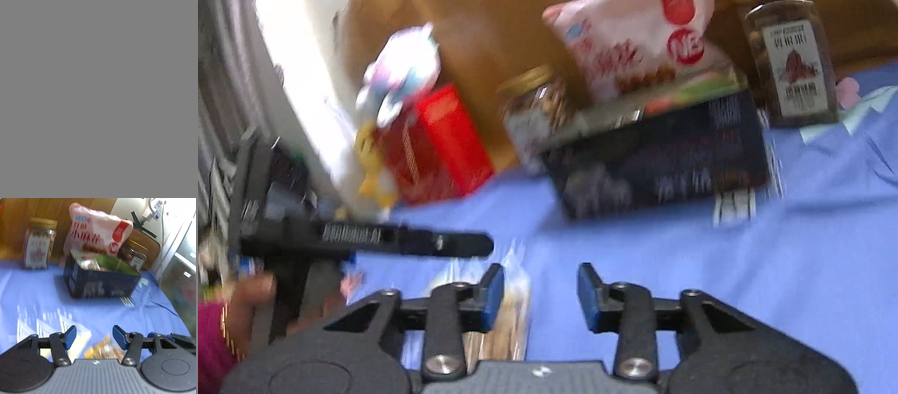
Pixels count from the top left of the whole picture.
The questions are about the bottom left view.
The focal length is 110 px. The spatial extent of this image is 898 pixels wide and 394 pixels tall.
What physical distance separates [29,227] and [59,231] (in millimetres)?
126

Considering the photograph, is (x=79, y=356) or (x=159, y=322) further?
(x=159, y=322)

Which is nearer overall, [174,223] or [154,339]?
[154,339]

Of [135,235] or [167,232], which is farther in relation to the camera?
[167,232]

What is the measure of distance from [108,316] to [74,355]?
12.1 centimetres

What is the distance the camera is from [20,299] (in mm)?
186

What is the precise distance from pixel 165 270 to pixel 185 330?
0.364 meters

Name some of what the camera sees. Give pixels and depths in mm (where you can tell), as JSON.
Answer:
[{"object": "gold lid", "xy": [42, 223], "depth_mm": 224}, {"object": "blue cloth", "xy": [18, 291], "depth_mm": 199}, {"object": "clear yellow pack", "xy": [105, 350]}, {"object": "dark box", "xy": [102, 285], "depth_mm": 267}]

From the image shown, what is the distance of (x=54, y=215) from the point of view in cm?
28.8

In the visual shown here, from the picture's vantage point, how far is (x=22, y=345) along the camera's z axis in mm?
65

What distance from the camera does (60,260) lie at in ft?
1.211

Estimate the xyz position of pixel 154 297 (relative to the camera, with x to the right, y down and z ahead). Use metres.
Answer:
(0.227, 0.006, 0.415)

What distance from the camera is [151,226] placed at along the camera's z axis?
1.426ft

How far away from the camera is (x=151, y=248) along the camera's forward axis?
0.509 meters

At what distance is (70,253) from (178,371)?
298mm

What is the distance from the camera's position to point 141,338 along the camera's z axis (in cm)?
8.5

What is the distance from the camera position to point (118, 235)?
0.355 m

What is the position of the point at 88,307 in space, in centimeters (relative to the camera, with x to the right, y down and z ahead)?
(-2.1, 2.5, 24.8)
